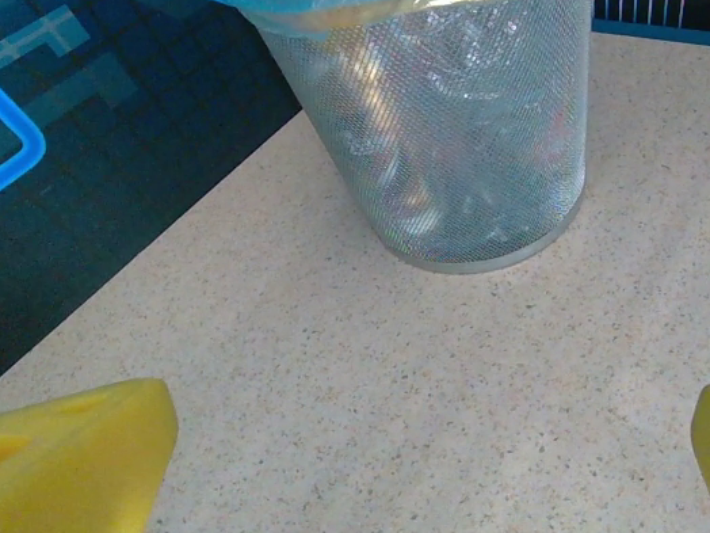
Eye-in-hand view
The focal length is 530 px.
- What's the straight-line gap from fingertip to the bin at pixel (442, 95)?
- About 25.6 cm.
